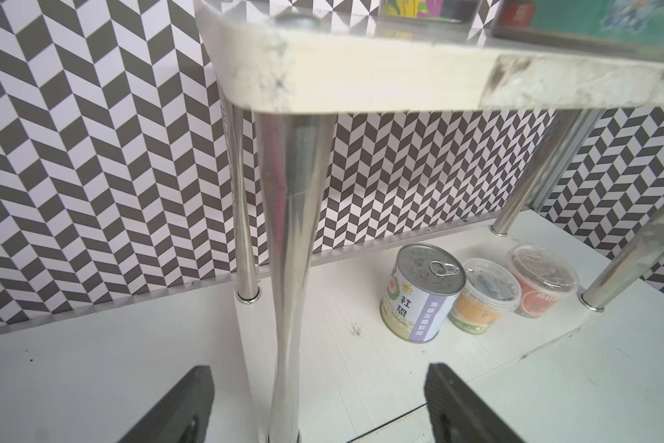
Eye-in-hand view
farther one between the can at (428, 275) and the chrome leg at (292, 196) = The can
